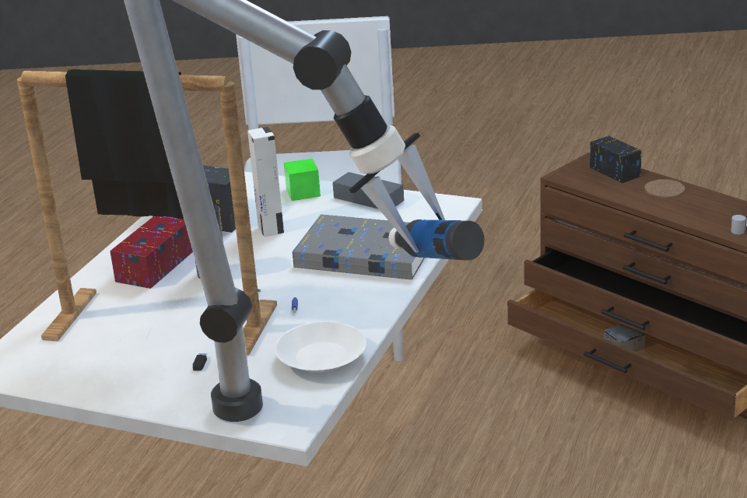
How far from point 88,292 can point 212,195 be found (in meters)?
0.318

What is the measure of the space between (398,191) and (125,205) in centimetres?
61.3

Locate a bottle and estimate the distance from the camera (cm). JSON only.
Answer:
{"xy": [442, 239], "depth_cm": 173.3}

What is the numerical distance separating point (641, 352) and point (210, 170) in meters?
1.405

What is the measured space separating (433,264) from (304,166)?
15.97 inches

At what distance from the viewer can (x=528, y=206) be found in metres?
4.485

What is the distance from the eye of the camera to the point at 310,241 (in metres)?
2.427

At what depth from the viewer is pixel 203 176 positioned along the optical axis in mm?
1847

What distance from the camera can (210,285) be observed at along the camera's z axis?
1.906 metres

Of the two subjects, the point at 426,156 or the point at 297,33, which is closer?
the point at 297,33

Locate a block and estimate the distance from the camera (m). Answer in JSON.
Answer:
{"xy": [302, 179], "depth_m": 2.639}

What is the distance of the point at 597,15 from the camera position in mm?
5868

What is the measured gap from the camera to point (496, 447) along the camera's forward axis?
3.320 m

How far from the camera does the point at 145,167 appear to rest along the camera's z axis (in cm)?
210.9

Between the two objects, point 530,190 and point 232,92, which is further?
point 530,190

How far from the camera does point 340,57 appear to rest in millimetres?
1678

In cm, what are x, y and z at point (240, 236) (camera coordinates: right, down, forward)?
(-21.1, -1.9, 213.5)

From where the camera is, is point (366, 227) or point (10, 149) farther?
point (10, 149)

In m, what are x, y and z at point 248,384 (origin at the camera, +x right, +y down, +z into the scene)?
(-0.186, 0.201, 1.998)
